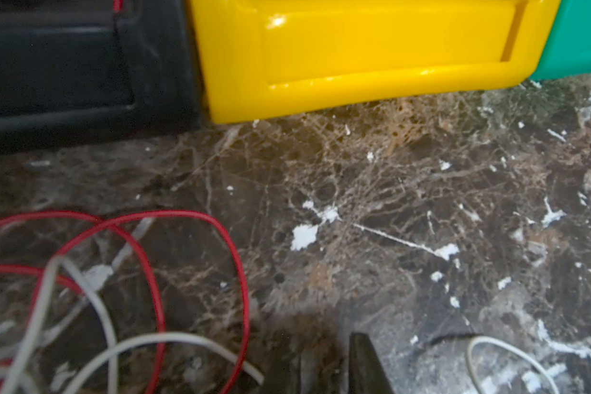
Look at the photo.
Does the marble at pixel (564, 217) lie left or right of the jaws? right
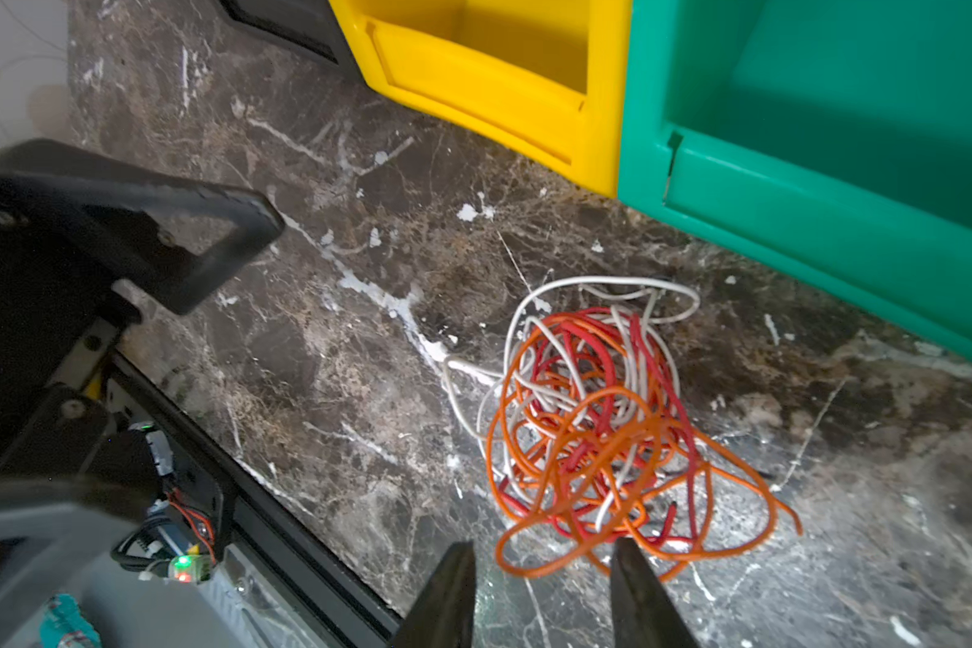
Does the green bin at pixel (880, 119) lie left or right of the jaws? right
